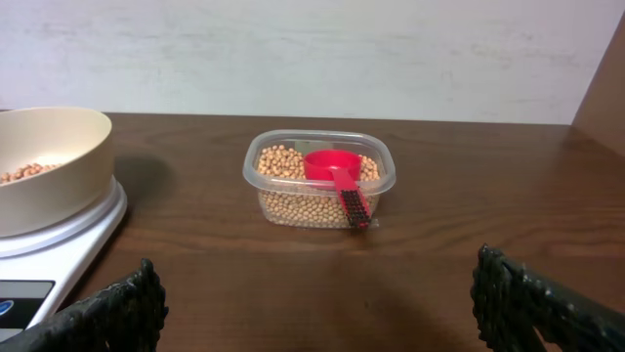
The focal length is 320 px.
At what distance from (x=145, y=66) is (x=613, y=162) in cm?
80.3

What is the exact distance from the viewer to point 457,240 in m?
0.346

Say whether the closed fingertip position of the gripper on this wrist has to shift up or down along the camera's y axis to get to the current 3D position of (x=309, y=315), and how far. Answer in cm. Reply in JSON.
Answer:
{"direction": "down", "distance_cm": 8.3}

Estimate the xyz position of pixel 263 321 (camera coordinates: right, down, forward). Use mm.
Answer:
(-38, 121, 259)

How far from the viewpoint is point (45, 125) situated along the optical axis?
0.353m

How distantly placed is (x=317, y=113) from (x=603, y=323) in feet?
1.877

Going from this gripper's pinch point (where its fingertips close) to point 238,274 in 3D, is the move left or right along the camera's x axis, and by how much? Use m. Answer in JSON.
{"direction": "left", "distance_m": 0.066}

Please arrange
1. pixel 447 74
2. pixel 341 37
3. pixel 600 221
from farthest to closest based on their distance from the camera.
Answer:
pixel 447 74
pixel 341 37
pixel 600 221

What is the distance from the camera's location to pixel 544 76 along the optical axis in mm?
581

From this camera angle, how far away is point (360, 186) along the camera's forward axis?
298 mm

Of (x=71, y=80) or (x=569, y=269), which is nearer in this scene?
(x=569, y=269)

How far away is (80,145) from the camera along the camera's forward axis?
359mm

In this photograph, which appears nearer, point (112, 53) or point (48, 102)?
point (112, 53)

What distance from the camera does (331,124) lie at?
58.9cm

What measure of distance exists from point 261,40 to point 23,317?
0.470 metres

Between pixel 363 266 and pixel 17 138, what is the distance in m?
0.397

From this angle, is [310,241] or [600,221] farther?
[600,221]

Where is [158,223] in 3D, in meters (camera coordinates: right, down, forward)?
(-0.168, 0.055, 0.351)

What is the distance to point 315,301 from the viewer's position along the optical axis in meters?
0.276

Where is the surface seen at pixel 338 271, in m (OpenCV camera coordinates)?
(0.028, 0.093, 0.305)

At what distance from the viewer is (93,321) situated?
67 millimetres

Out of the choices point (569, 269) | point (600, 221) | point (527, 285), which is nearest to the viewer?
point (527, 285)

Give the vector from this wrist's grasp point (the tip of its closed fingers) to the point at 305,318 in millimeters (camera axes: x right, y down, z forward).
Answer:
(-3, 85, 168)

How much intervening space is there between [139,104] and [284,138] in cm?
36.2

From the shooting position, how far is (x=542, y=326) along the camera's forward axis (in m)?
0.067

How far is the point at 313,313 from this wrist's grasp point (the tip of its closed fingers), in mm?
191

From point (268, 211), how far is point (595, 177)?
1.606ft
